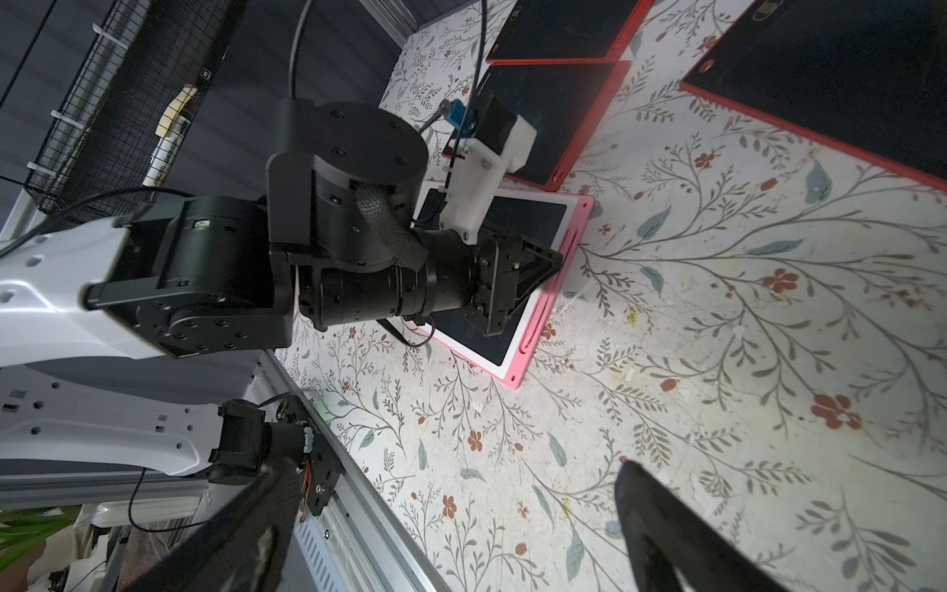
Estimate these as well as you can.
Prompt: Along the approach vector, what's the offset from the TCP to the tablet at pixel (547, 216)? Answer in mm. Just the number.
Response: 278

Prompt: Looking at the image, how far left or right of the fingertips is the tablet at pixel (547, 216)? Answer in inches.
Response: right: 3.5

